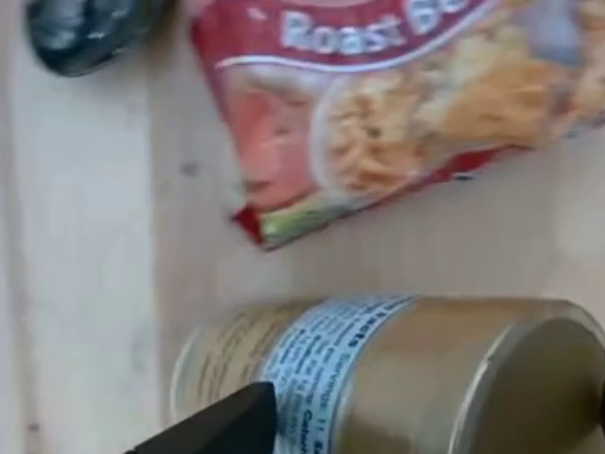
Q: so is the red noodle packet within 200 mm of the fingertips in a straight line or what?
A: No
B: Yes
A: B
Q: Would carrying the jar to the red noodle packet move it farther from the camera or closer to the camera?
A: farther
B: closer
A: A
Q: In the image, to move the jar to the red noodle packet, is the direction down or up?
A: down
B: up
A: B
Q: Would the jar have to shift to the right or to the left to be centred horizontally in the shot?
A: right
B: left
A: B
